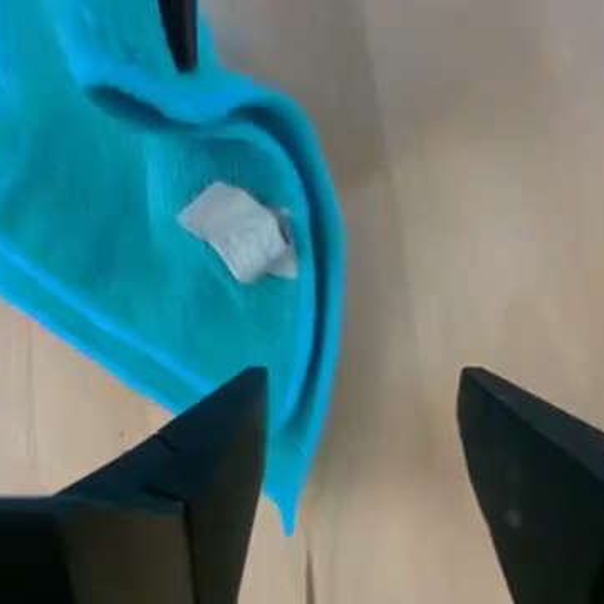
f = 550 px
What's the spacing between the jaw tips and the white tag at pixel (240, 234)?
Distance is 0.069m.

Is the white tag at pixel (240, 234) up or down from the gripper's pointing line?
It's up.

